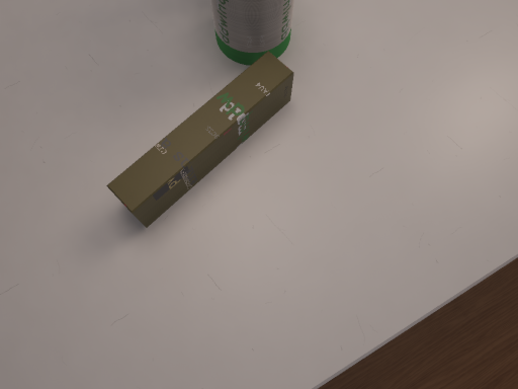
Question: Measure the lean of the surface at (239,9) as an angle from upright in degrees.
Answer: 0

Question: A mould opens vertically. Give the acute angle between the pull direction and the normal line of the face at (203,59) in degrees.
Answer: 0

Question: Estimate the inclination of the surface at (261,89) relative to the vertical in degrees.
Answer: 89

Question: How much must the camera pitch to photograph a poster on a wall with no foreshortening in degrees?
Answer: 71

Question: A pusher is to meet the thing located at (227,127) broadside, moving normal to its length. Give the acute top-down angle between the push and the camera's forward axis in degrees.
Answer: 45

